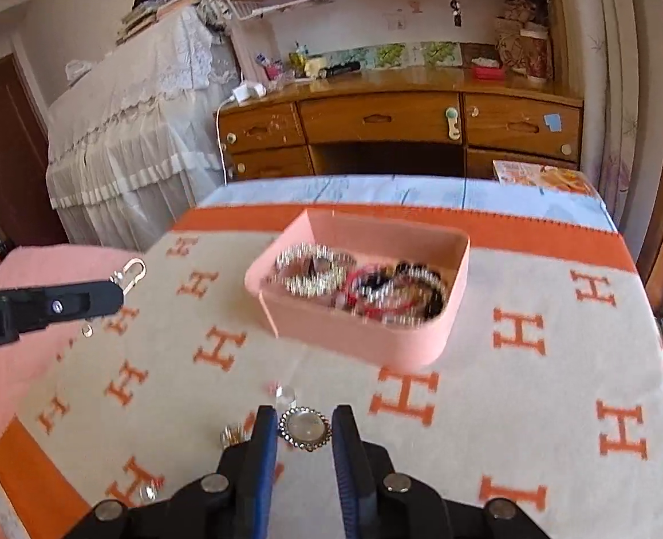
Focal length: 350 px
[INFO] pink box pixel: (360, 339)
